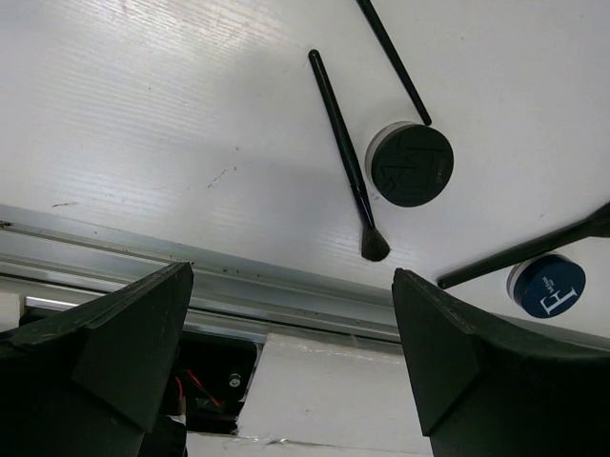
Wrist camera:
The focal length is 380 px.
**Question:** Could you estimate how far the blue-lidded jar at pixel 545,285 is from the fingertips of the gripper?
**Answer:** 304 millimeters

